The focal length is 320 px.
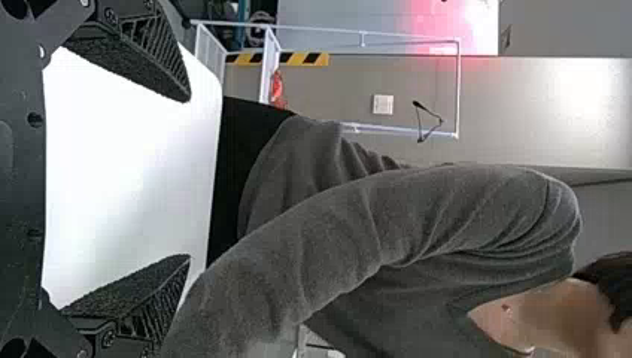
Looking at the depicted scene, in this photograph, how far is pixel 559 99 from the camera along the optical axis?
6.253 feet

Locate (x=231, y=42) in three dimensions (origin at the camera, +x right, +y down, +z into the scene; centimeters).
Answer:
(-59.3, -95.0, 226.1)

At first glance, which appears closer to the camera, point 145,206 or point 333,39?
point 145,206

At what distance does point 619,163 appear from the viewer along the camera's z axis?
1.828 metres

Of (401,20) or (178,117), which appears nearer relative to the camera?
(178,117)

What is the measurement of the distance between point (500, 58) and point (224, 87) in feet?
5.909

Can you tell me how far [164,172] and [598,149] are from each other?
2.323 meters

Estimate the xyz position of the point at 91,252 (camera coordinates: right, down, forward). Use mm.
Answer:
(-235, 79, 335)

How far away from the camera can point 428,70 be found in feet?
6.716

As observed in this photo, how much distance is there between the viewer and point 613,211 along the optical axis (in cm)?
208.7

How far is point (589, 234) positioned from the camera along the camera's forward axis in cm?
228.7

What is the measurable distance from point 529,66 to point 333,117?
4.074ft

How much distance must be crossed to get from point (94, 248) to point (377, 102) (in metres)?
1.923

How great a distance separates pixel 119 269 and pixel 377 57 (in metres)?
2.051

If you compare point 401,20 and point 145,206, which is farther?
point 401,20

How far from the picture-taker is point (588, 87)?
6.195 feet

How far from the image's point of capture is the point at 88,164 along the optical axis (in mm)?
329

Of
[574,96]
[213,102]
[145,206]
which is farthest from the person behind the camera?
[574,96]

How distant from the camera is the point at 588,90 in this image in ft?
6.189

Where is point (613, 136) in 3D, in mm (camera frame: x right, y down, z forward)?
(1712, -237, 1842)

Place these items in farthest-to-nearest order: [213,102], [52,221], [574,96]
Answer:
[574,96] → [213,102] → [52,221]

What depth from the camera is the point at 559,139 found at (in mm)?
1885

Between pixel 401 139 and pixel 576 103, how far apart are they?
1.030 meters
